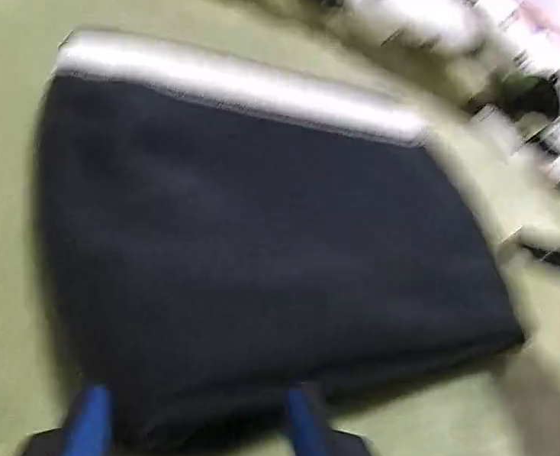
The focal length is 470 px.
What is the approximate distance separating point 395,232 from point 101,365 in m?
0.193

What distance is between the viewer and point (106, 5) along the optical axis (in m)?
0.519

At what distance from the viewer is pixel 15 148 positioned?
0.798ft

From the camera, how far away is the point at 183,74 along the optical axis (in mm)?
293

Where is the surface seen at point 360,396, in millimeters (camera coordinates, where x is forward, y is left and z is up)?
(222, -42, -83)

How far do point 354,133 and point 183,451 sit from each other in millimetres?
254

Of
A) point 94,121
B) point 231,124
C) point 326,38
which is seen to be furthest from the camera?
point 326,38

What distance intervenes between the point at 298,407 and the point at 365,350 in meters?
0.092

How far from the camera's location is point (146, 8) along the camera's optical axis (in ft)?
1.845

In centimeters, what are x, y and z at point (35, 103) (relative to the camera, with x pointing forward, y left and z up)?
(28.9, 16.8, 9.1)

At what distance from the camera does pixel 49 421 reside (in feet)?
0.460

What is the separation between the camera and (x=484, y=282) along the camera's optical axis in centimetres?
29.6

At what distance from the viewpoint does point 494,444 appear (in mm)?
239

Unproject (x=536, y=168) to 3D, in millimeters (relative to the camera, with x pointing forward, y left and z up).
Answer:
(938, -584, 140)

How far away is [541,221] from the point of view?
2.124 feet

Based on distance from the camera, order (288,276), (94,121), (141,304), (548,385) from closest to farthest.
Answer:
(141,304) → (288,276) → (94,121) → (548,385)

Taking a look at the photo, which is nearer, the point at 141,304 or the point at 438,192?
the point at 141,304

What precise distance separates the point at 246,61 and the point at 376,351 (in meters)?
0.431

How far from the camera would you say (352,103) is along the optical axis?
372mm

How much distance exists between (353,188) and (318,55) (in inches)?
19.80

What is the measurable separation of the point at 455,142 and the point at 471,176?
0.406 ft

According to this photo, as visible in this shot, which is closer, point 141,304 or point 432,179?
point 141,304

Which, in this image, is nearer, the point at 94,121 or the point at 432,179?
the point at 94,121
